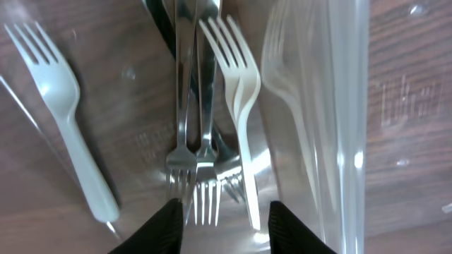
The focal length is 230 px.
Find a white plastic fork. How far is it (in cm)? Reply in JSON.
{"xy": [51, 71], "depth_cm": 13.9}
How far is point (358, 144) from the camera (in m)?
0.185
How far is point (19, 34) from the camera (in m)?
0.138
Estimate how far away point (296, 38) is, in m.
0.145
